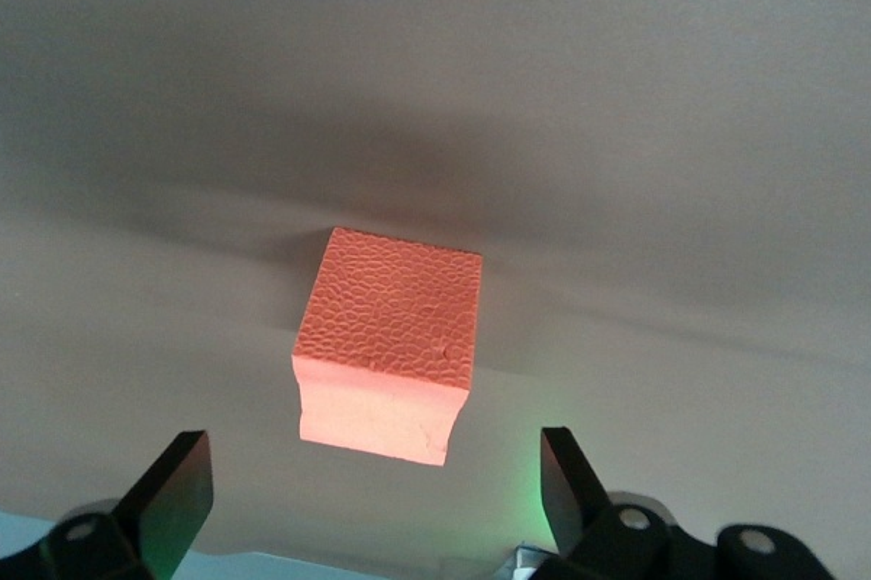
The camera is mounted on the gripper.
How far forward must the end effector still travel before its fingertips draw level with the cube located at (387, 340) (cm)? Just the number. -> 3.2
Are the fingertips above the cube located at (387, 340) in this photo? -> no
